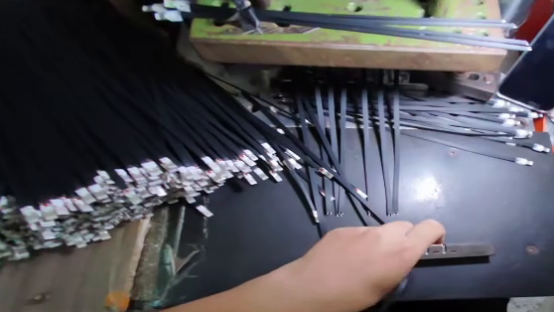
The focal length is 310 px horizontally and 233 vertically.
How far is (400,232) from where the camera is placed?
19.9 cm

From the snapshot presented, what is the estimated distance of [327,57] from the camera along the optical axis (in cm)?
29.8

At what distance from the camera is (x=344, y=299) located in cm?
17.0

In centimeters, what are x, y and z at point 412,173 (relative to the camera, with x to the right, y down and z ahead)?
(14.9, 2.2, 32.9)

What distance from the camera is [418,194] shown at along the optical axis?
0.314 m

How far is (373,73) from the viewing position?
37.5cm

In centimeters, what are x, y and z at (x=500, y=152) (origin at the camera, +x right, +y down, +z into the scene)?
(25.8, -1.4, 31.8)

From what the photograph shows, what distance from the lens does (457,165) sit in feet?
1.062

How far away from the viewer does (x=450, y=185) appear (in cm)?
31.1

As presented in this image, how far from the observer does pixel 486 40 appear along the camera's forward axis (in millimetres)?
260

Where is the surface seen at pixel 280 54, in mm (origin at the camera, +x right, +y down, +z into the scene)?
(9, -109, 306)

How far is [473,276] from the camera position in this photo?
248mm
